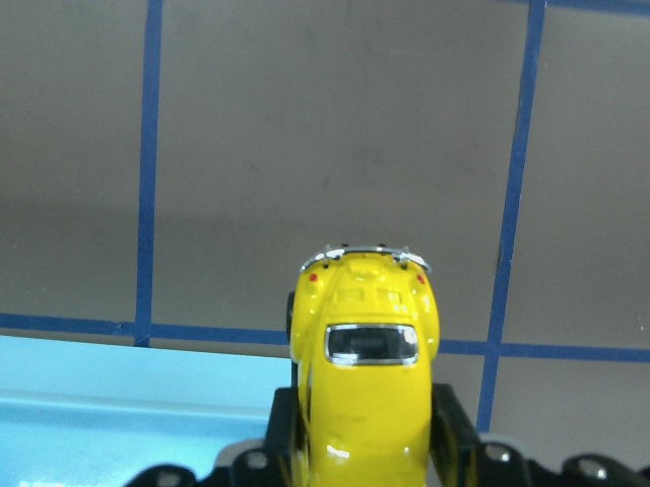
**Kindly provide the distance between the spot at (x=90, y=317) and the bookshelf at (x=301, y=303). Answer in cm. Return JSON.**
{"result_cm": null}

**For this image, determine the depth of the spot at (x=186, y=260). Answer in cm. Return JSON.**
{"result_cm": 31.1}

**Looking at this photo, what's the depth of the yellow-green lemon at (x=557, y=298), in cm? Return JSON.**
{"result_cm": null}

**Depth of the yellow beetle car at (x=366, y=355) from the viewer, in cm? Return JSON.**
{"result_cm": 13.9}

